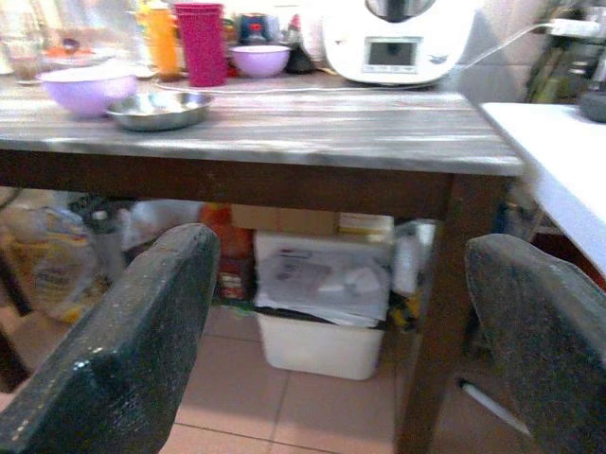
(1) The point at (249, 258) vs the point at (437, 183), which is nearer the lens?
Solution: point at (437, 183)
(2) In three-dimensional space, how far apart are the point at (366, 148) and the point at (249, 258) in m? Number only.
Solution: 0.80
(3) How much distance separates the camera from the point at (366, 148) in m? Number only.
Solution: 0.46
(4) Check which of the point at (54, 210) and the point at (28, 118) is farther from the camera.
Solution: point at (54, 210)
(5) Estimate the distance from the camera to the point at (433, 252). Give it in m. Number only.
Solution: 0.54
